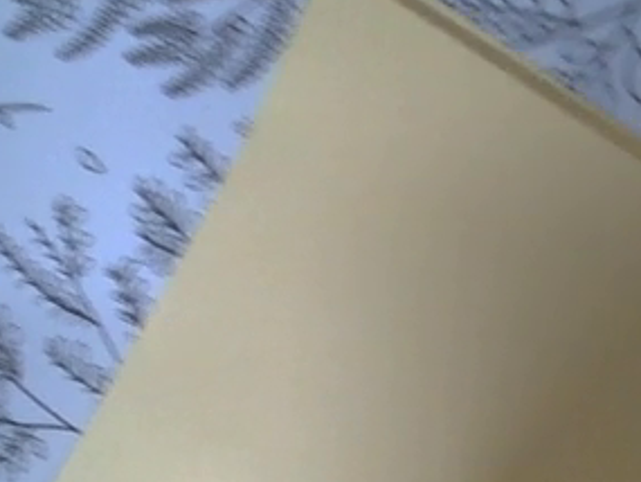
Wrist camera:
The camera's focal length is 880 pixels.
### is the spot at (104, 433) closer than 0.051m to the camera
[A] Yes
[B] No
B

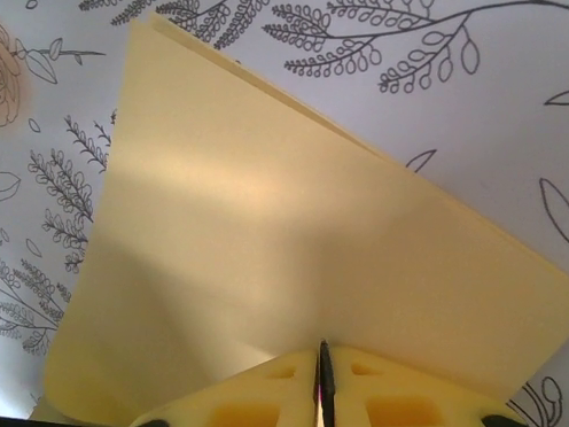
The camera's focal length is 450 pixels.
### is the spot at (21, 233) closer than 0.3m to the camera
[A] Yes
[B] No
A

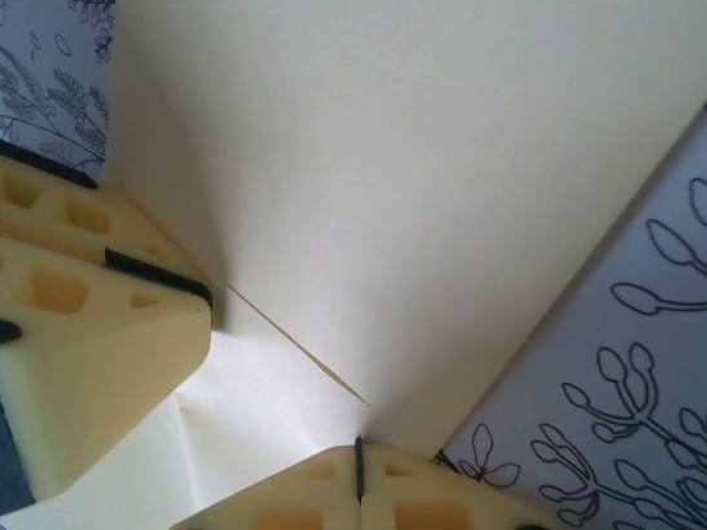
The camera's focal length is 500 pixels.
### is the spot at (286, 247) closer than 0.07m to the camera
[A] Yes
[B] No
B

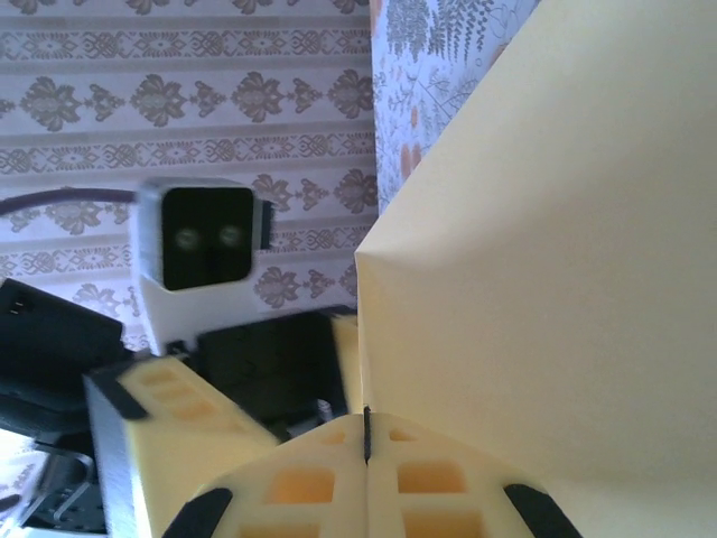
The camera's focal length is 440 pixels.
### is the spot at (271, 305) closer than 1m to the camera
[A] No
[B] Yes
B

